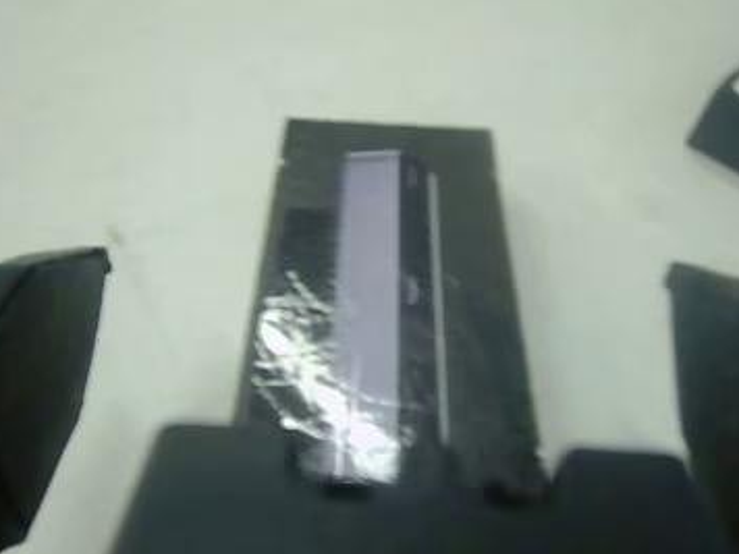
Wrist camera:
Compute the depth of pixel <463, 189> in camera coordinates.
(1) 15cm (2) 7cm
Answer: (1) 15cm
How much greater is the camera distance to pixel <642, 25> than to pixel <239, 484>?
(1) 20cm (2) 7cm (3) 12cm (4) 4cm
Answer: (1) 20cm
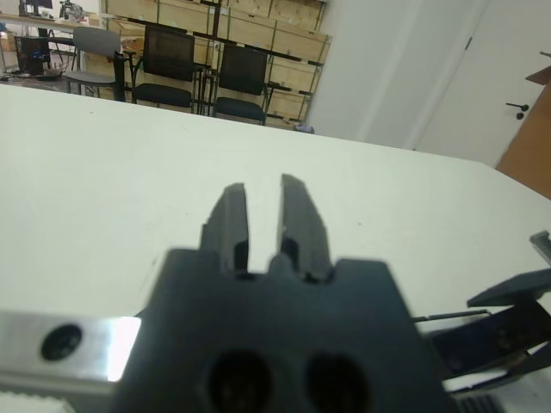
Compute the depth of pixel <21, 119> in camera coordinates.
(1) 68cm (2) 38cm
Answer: (2) 38cm
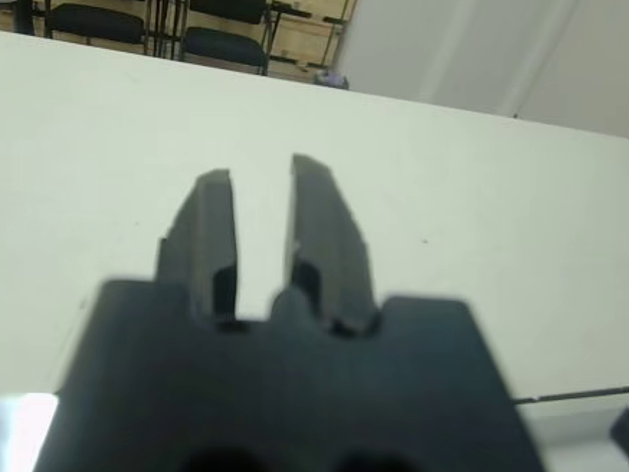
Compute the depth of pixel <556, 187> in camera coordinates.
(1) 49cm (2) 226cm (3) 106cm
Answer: (1) 49cm
